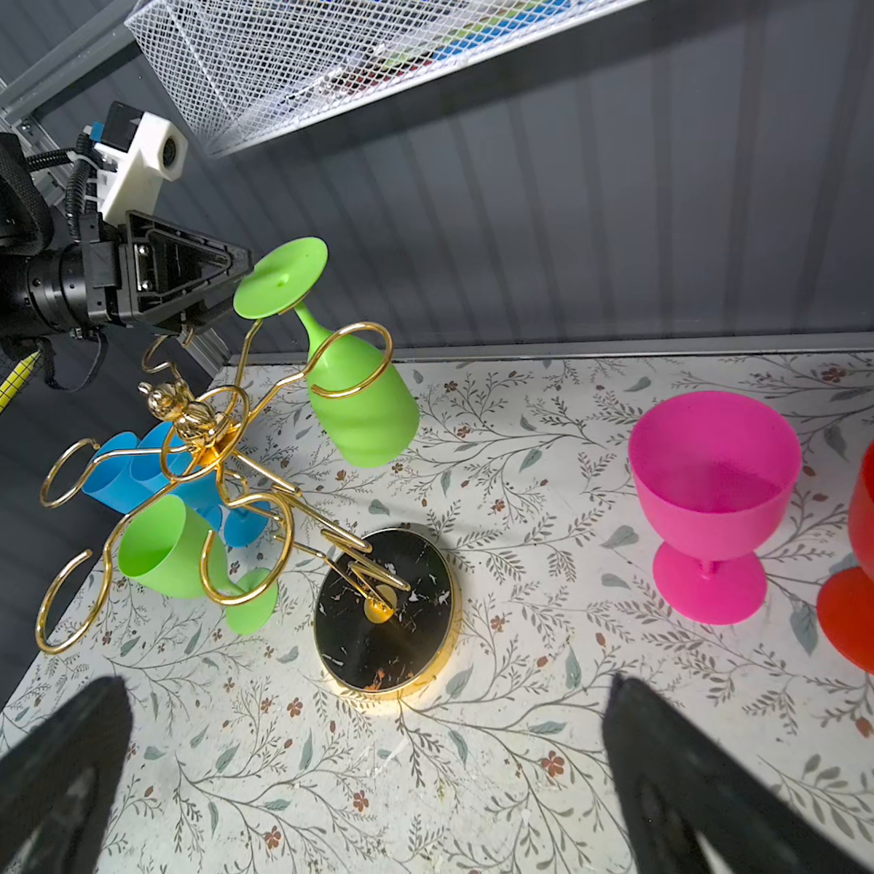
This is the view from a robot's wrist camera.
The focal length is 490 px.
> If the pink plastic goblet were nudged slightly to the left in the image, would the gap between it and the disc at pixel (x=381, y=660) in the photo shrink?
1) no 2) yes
2
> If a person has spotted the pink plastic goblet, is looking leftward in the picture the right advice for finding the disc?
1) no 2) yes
2
